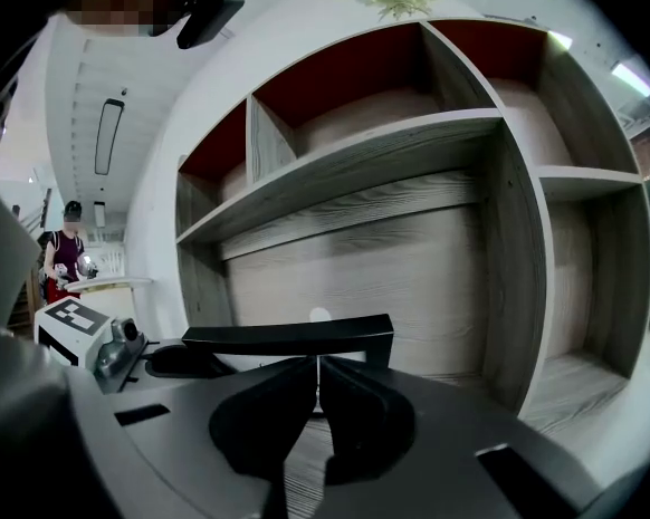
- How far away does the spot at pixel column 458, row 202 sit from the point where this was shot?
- Depth: 219mm.
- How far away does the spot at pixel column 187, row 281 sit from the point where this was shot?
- Depth: 383mm.
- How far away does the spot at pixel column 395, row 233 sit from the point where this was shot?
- Depth: 270mm.
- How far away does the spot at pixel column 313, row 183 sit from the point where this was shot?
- Depth: 232mm.
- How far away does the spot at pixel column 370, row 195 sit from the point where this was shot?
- Depth: 272mm.
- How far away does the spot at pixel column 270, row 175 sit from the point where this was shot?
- Depth: 205mm.
